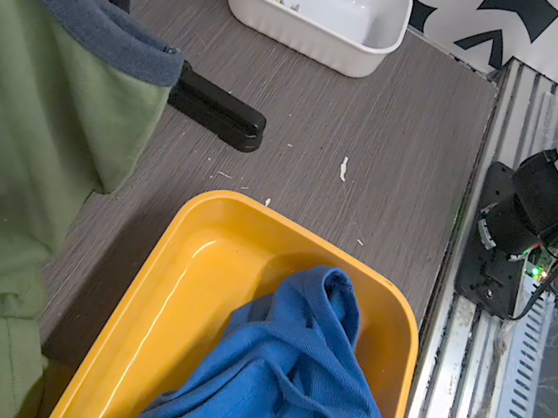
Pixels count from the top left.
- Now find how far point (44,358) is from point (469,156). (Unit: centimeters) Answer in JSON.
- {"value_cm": 56.2}
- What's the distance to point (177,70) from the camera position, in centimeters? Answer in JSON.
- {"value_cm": 24.3}
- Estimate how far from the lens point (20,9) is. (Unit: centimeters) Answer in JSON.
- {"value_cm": 18.6}
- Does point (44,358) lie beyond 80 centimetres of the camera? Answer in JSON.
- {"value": false}
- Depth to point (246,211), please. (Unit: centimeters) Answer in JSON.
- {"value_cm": 46.7}
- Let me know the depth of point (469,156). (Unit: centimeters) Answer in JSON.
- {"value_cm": 67.4}
